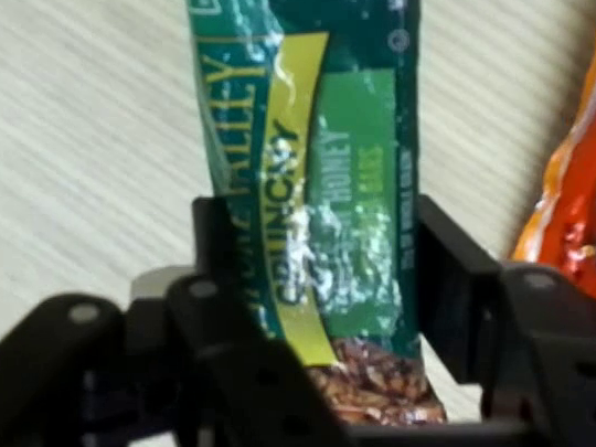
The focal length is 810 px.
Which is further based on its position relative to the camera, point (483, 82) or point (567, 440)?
point (483, 82)

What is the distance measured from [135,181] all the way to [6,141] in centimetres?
4.1

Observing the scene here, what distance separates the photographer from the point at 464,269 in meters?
0.142

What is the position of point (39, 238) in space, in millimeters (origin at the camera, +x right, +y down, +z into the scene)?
(-81, 5, 246)

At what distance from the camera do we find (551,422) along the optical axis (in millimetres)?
98

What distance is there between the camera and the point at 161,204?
24.4cm

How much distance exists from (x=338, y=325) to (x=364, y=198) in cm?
2.5

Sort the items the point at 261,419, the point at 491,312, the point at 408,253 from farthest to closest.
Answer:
the point at 408,253, the point at 491,312, the point at 261,419

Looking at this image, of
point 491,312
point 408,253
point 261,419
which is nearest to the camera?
point 261,419

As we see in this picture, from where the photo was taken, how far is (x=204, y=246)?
0.485 feet

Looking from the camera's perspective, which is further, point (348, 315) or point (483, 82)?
point (483, 82)

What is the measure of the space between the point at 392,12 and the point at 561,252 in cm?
12.9

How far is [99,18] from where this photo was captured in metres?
0.223

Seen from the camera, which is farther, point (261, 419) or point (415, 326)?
point (415, 326)

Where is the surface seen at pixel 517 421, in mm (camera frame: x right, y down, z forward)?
(27, 25, 109)

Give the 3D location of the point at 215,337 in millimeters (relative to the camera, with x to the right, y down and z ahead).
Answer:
(-12, 16, 113)

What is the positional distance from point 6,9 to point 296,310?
0.131m

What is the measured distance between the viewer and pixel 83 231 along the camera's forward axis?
246mm

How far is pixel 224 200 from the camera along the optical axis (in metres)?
0.154

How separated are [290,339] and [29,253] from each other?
0.406 feet

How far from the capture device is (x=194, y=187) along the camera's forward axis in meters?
0.243

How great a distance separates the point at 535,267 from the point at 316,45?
5.2cm

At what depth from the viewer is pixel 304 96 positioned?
0.464ft
